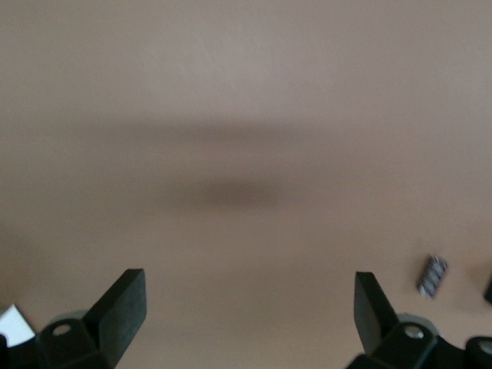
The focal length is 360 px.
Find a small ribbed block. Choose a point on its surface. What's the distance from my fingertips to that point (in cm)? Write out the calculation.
Where the fingertips would meet: at (253, 280), depth ≈ 16.4 cm
Small ribbed block: at (435, 268), depth ≈ 57.5 cm
Forward = object depth - fingertip depth = 57.5 - 16.4 = 41.1 cm
Right of the fingertips ≈ 26.8 cm
Down from the fingertips ≈ 13.2 cm
Total distance = sqrt(forward^2 + right^2 + down^2) = sqrt(41.1^2 + 26.8^2 + 13.2^2) = 50.8 cm
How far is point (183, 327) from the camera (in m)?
0.558
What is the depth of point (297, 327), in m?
0.584
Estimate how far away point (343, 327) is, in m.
0.595
